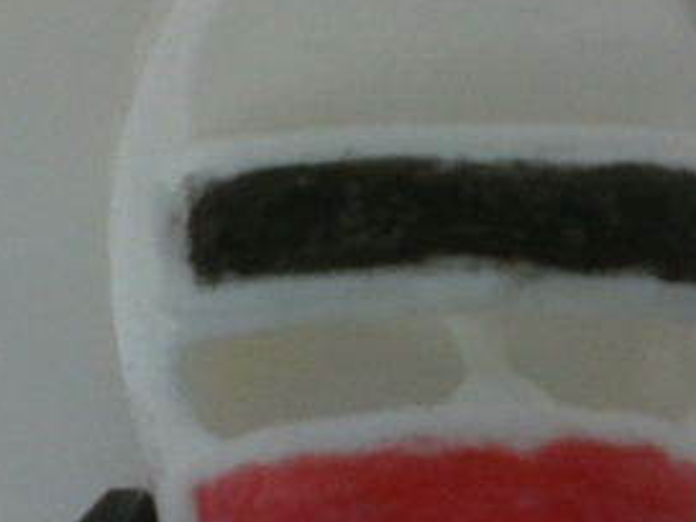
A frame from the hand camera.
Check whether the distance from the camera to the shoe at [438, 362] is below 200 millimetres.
Yes
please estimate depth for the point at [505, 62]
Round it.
The point at [505, 62] sits about 10 centimetres away.
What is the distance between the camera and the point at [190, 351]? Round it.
The camera is 9 centimetres from the point at [190, 351].
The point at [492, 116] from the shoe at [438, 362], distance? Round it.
They're about 2 centimetres apart.
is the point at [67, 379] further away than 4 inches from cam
Yes
